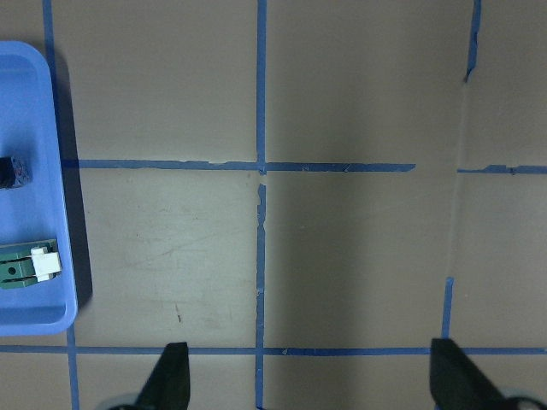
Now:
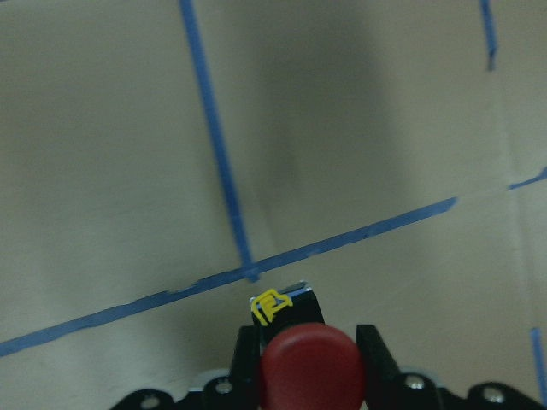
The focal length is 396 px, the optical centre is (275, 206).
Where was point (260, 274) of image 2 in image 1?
[267, 171]
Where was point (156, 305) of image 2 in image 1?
[199, 168]
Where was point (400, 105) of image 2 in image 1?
[395, 89]
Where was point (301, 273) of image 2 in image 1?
[293, 180]
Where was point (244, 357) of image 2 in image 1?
on the gripper
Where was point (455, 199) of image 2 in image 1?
[415, 165]
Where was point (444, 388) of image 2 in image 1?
on the gripper
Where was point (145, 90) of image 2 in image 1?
[231, 33]
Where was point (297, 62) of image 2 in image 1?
[332, 40]
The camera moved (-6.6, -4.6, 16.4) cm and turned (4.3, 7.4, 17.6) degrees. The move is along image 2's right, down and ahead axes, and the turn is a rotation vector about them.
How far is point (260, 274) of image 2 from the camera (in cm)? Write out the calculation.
Same point in image 1: (267, 171)
Lens distortion: small
Corrected for the turn = (267, 171) rotated by (-4.3, -7.4, -17.6) degrees = (211, 212)
Disparity in y = 212 - 274 = -62 px
Pixels from centre = 212 - 206 = 6 px
Depth = (focal length × move down - pixels from centre × move ahead) / disparity = (396 × (-4.6) - 6 × 16.4) / (-62) = (-1821.6 - 98.4) / (-62) = -1920 / (-62) = 31.0 cm
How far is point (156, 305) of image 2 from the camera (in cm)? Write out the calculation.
Same point in image 1: (199, 168)
Lens distortion: small
Corrected for the turn = (199, 168) rotated by (-4.3, -7.4, -17.6) degrees = (142, 230)
Disparity in y = 230 - 305 = -75 px
Pixels from centre = 230 - 206 = 24 px
Depth = (focal length × move down - pixels from centre × move ahead) / disparity = (396 × (-4.6) - 24 × 16.4) / (-75) = (-1821.6 - 393.6) / (-75) = -2215.2 / (-75) = 29.5 cm
